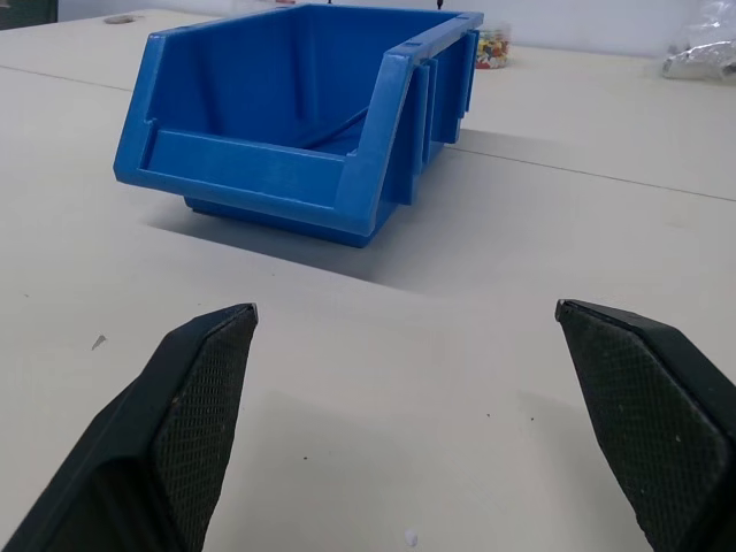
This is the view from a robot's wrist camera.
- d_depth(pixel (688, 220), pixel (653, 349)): 16.1 cm
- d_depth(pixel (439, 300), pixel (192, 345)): 10.4 cm
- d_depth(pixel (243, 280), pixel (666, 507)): 12.5 cm
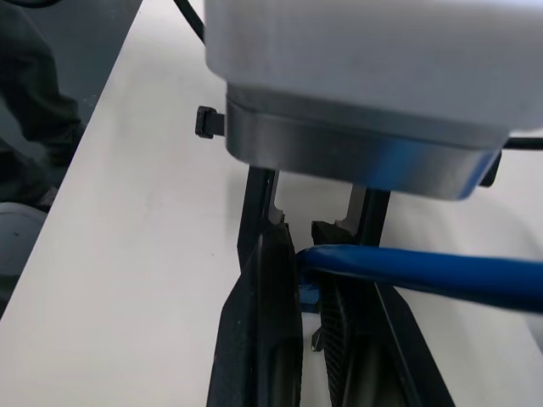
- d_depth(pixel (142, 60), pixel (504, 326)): 7.7 cm
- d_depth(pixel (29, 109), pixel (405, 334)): 71.9 cm
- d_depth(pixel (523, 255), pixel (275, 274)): 10.0 cm
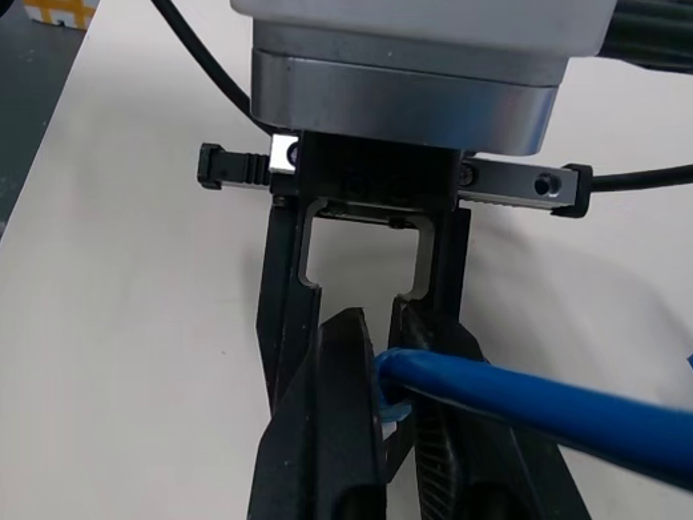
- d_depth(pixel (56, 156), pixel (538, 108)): 13.7 cm
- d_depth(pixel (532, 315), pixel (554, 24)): 13.2 cm
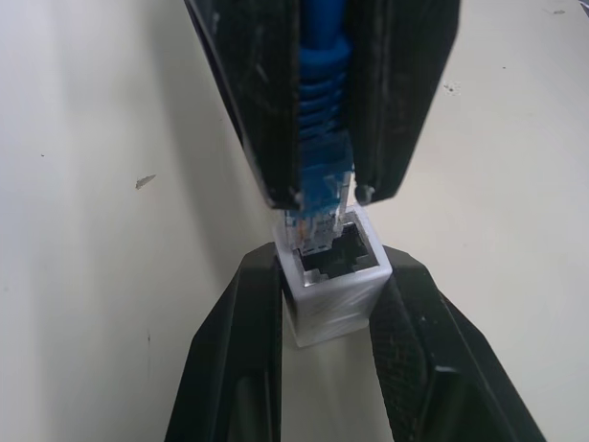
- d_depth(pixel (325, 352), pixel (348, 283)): 2.2 cm
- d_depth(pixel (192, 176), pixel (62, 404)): 2.8 cm
